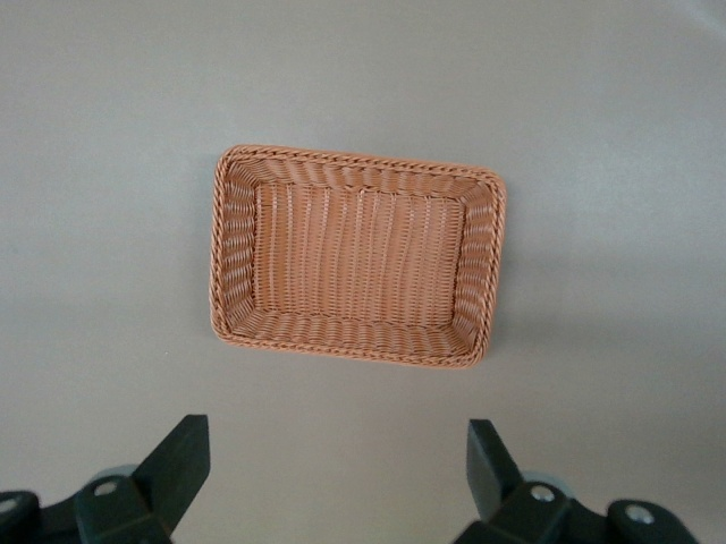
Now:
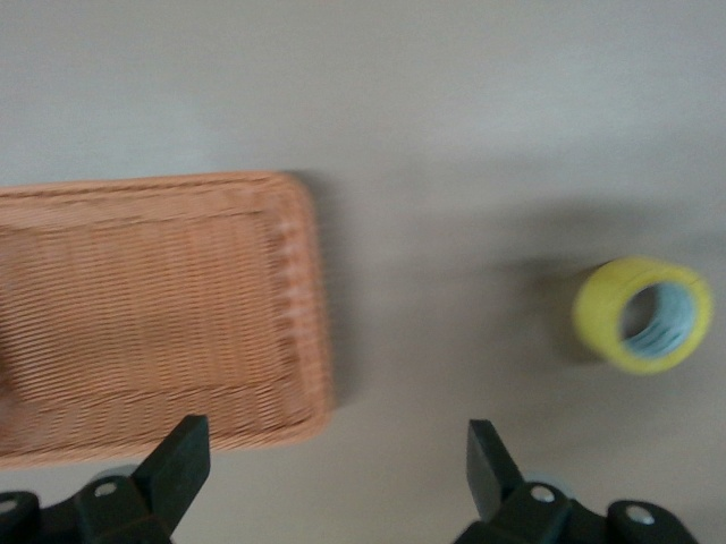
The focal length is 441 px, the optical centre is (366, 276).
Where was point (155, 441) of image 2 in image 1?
[350, 350]
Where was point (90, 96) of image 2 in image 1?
[356, 101]
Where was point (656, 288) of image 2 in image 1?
out of view
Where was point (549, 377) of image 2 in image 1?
[643, 368]
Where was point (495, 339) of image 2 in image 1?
[605, 327]
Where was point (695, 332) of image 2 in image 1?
out of view
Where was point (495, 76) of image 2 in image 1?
[638, 130]
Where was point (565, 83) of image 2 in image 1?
[690, 143]
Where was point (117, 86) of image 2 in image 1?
[376, 97]
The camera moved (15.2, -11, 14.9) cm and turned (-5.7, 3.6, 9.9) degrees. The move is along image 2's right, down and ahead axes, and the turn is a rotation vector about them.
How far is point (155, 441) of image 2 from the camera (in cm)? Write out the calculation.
Same point in image 1: (350, 350)
Lens distortion: small
With the camera's turn undone = (350, 350) rotated by (5.7, -3.6, -9.9) degrees = (332, 310)
Parallax in x = 332 - 155 = 177 px
Pixels from centre = 332 - 366 = -34 px
Depth = (focal length × move right - pixels from centre × move ahead) / parallax = (441 × 15.2 - (-34) × 14.9) / 177 = (6703.2 - (-506.6)) / 177 = 7209.8 / 177 = 40.7 cm
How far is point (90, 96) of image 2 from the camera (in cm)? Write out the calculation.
Same point in image 1: (356, 101)
Lens distortion: small
With the camera's turn undone = (356, 101) rotated by (5.7, -3.6, -9.9) degrees = (292, 54)
Parallax in x = 292 - 90 = 202 px
Pixels from centre = 292 - 366 = -74 px
Depth = (focal length × move right - pixels from centre × move ahead) / parallax = (441 × 15.2 - (-74) × 14.9) / 202 = (6703.2 - (-1102.6)) / 202 = 7805.8 / 202 = 38.6 cm
